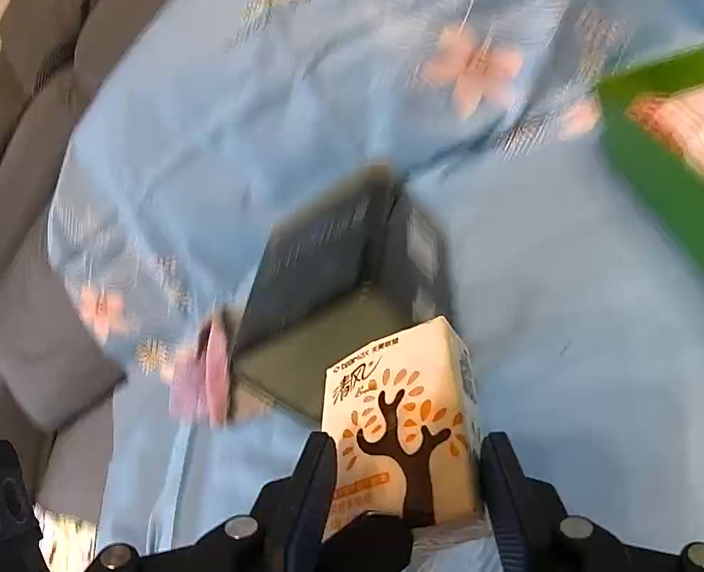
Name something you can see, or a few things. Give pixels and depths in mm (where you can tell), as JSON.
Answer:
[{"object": "grey sofa", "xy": [27, 106]}, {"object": "pack", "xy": [403, 433], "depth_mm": 114}]

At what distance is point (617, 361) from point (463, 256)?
0.148 m

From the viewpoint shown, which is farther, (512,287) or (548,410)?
(512,287)

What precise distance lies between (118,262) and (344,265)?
46.9cm

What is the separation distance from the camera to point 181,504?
0.359 meters

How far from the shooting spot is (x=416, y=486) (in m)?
0.101

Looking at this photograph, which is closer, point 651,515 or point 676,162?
point 651,515

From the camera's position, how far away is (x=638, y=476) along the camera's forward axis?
5.83 inches

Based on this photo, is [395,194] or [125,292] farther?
[125,292]

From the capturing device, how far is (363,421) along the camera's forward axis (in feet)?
0.412

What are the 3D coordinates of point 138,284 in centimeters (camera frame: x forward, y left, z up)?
(57.3, 30.7, 0.9)

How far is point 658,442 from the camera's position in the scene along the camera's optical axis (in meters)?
0.151

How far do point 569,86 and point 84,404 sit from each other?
3.013 feet

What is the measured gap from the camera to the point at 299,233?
306 millimetres

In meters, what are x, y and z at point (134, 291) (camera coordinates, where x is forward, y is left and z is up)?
(0.576, 0.316, 0.000)

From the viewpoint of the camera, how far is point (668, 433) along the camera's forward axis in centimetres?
15.0

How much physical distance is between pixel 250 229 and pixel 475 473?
447 millimetres

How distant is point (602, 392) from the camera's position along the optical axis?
0.185 m
